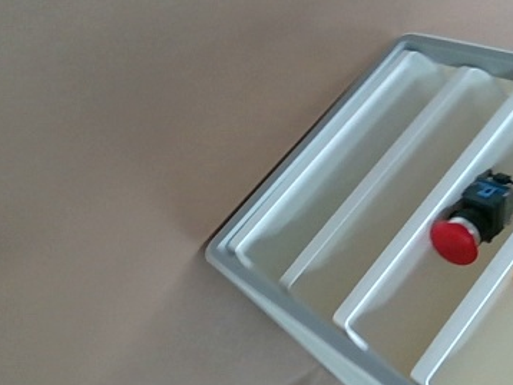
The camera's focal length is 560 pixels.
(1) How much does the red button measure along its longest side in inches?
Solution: My estimate is 1.5 in.
